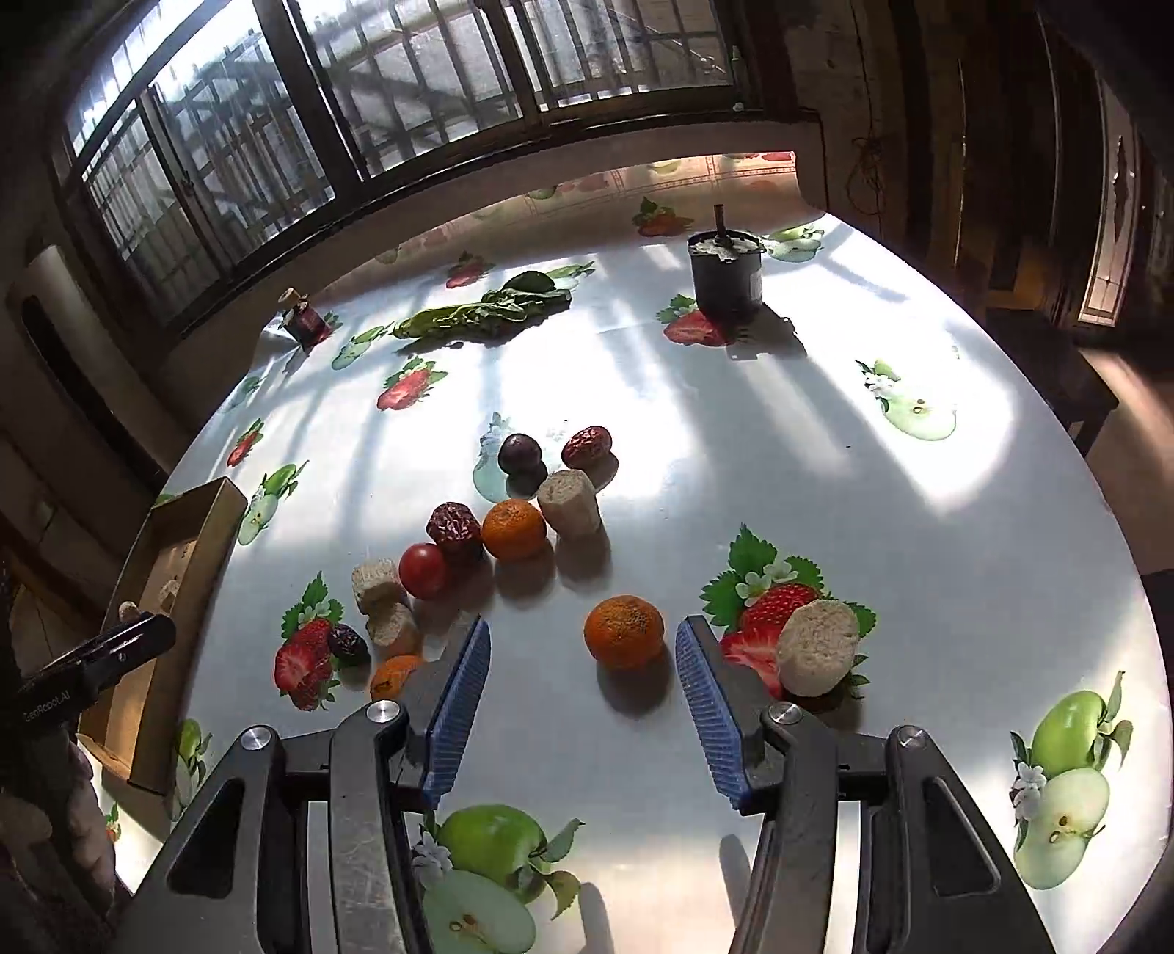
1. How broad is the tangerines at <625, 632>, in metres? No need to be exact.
0.03m.
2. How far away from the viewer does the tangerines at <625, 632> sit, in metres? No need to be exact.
0.17m.
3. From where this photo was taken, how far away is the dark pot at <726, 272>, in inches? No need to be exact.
12in.
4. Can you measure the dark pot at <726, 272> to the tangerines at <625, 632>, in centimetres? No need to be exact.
28cm.
